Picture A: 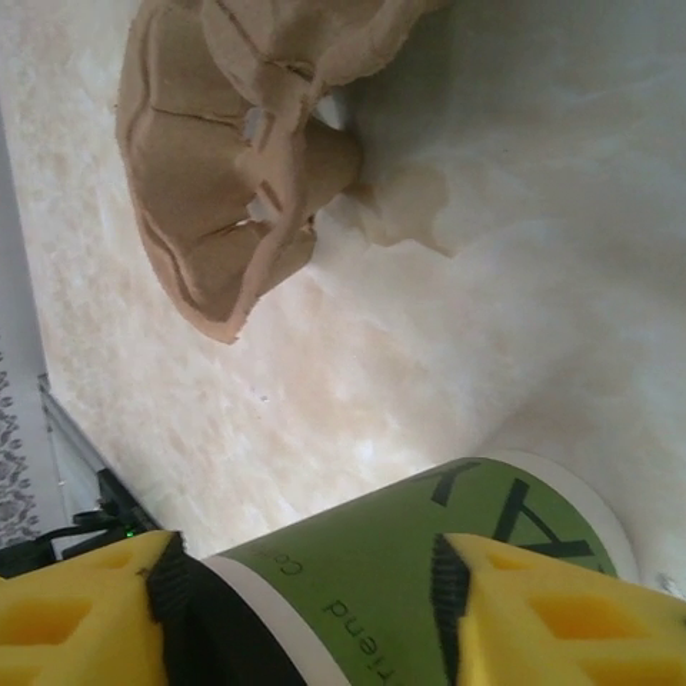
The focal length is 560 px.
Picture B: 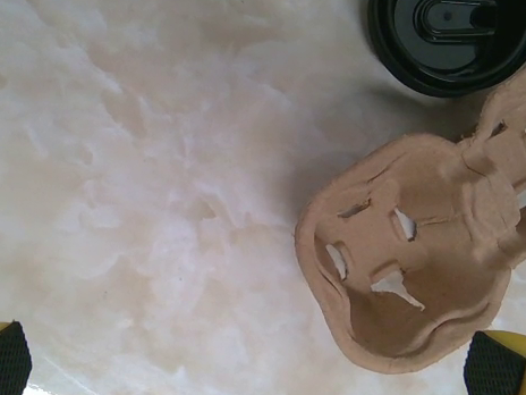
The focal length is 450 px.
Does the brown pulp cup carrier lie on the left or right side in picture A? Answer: left
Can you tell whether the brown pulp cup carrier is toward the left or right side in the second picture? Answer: right
